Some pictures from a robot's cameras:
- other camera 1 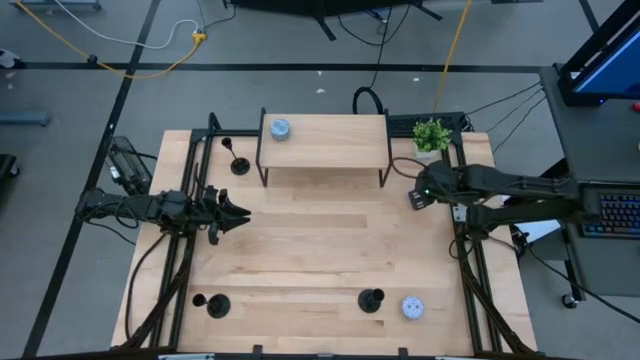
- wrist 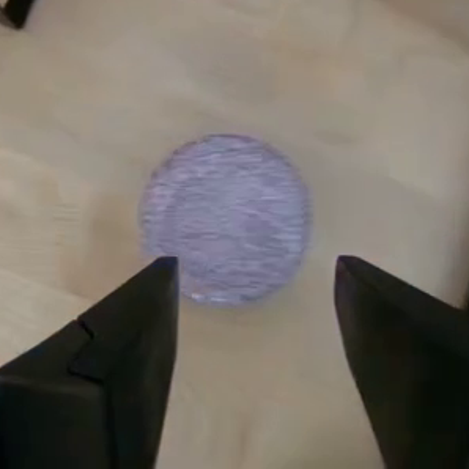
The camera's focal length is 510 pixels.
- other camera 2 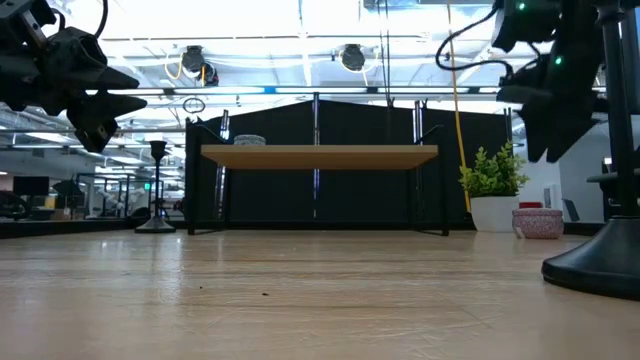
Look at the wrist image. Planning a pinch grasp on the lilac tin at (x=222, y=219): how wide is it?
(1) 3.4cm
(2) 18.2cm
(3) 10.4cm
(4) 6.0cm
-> 4
